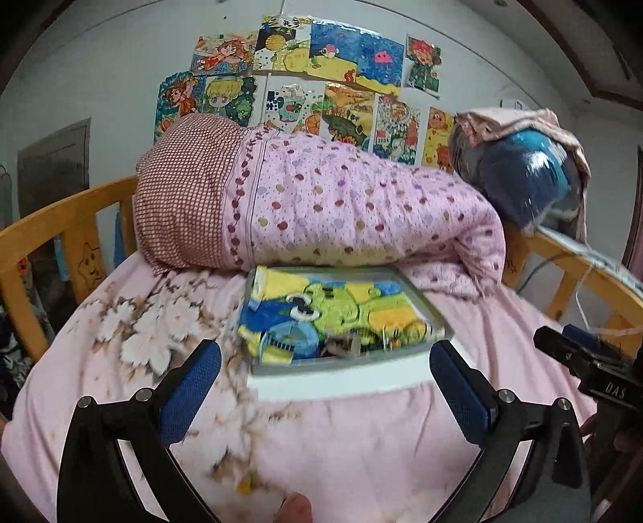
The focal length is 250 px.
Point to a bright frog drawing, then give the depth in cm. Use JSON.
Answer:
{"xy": [342, 309], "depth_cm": 47.6}

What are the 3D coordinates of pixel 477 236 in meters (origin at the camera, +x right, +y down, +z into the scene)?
(0.374, -0.084, 0.509)

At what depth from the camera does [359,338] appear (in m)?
0.344

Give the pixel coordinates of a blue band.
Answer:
(287,342)

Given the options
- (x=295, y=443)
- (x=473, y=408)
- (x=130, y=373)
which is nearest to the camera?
(x=473, y=408)

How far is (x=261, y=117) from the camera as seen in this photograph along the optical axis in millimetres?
952

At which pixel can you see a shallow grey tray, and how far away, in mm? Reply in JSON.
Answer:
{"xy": [435, 322], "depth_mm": 447}

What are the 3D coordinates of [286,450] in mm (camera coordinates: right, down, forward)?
(-41, 199, 220)

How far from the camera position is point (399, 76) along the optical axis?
950 mm

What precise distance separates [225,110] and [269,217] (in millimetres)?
836

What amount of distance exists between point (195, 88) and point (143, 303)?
1037 millimetres

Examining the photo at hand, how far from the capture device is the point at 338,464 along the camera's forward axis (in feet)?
0.691

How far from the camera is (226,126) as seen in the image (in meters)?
0.537

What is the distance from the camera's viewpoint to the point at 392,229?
0.474 m

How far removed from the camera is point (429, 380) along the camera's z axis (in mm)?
333

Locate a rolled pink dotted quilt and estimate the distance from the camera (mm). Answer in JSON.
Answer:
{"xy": [342, 209], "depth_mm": 476}

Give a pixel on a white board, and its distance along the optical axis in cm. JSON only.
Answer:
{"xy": [333, 381], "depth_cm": 32.4}

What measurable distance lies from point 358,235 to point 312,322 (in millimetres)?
189

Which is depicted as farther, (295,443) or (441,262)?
(441,262)

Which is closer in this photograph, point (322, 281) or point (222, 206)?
point (222, 206)

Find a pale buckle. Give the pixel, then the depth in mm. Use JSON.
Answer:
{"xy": [349, 348], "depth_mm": 323}

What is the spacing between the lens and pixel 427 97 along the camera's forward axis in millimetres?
1030

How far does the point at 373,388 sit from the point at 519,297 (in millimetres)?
527
